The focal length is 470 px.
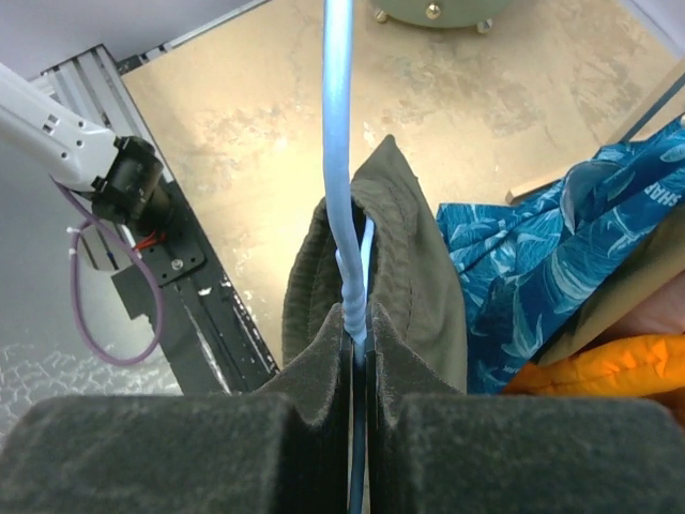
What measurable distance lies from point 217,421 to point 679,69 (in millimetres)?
546

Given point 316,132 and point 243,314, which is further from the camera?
point 316,132

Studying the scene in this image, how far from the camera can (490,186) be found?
609 millimetres

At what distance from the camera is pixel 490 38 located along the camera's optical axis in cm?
68.0

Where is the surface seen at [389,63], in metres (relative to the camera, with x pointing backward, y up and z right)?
(-0.678, 0.281, 0.068)

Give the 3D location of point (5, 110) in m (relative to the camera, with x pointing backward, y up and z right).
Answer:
(-0.407, 0.124, -0.287)

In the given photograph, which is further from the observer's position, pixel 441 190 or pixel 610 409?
pixel 441 190

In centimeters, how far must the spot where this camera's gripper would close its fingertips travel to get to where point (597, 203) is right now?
25.5

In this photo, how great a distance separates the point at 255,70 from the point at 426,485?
73.5cm

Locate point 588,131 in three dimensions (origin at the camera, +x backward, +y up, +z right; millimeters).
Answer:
(-625, 173, 339)

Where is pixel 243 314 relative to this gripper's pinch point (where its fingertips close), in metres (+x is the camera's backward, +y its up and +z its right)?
(-0.432, -0.053, -0.128)

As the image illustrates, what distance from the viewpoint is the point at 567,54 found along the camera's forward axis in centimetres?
66.5

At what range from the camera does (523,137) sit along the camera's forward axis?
0.628 meters

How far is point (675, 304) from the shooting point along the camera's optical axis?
0.921 ft

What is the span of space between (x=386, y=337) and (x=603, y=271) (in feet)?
0.746

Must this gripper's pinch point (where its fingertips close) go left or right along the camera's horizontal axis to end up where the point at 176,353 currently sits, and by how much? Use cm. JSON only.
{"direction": "left", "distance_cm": 20.7}

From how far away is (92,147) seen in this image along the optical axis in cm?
46.4

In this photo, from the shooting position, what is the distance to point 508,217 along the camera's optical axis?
0.566 m

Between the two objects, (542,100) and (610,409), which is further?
(542,100)

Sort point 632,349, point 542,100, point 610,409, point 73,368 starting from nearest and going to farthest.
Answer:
1. point 610,409
2. point 632,349
3. point 73,368
4. point 542,100

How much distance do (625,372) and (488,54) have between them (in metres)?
0.511

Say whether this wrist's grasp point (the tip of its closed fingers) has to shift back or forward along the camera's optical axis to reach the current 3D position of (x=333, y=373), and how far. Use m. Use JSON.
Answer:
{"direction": "back", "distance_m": 0.061}

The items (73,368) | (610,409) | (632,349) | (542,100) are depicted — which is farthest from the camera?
(542,100)

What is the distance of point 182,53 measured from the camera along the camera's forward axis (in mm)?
714

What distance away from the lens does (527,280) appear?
0.357 meters

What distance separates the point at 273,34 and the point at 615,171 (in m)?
0.563

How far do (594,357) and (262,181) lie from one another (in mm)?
453
